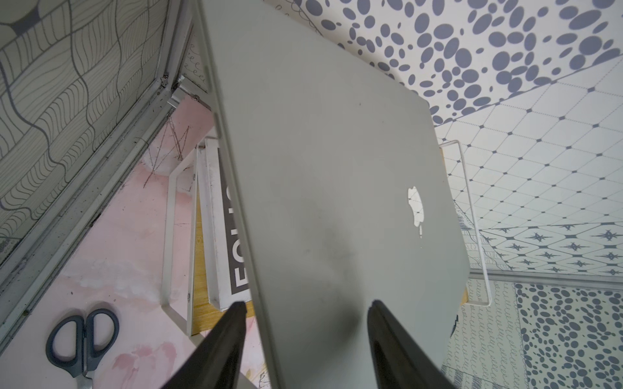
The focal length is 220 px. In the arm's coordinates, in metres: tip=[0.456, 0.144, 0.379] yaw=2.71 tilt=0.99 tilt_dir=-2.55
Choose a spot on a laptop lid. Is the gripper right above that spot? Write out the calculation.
Laptop lid: at (320, 202)
Going straight down, the gripper lands at: (307, 312)
Offset right in the image ≈ -0.004 m
Offset up in the image ≈ 0.043 m
Image right, in the arm's axes = (cos(yaw), sin(yaw)) = (cos(2.71), sin(2.71)) = (-0.908, 0.418)
Image up, in the arm's axes = (-sin(yaw), cos(yaw)) = (-0.418, -0.908)
Move = offset right · image right + offset up · image up = -0.004 · (-0.908, 0.418) + 0.043 · (-0.418, -0.908) = (-0.014, -0.041) m
Goal = tip + move = (0.456, 0.144) + (-0.014, -0.041) = (0.442, 0.103) m
Distance to move = √((-0.014)² + (-0.041)²) = 0.043 m
Lined up (within 0.02 m)? 0.043 ≥ 0.02, so no
